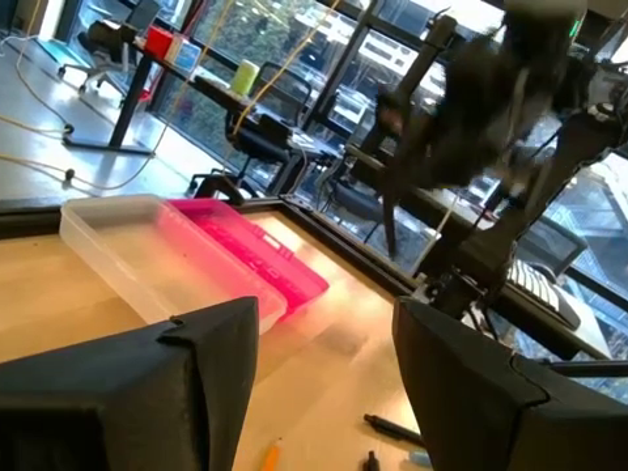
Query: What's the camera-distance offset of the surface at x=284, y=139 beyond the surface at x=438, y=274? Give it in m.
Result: By about 1.09 m.
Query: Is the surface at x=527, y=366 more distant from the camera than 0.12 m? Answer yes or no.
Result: no
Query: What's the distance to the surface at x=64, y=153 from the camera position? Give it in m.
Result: Looks like 2.25 m.
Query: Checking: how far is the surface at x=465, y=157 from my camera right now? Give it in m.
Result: About 0.40 m from the camera.
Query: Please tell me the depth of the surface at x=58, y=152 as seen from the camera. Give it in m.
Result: Close to 2.23 m.
